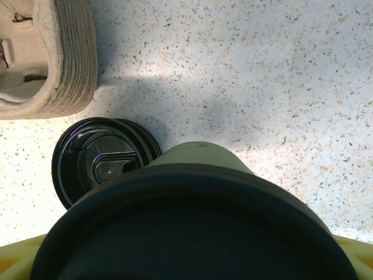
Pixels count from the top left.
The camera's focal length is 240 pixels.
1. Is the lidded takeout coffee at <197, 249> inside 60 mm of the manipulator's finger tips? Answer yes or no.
Yes
